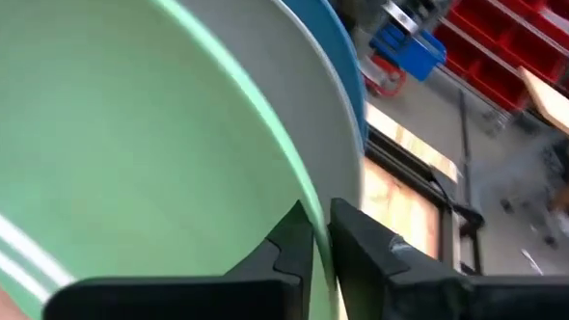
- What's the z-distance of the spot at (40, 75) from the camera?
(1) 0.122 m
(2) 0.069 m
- (1) 0.122 m
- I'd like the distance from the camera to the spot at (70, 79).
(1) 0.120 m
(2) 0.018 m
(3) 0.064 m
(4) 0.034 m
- (1) 0.120 m
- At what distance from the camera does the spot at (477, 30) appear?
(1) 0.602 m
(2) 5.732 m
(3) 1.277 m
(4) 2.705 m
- (4) 2.705 m
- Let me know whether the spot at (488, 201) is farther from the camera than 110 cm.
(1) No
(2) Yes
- (2) Yes
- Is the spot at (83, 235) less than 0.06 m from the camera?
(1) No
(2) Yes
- (1) No
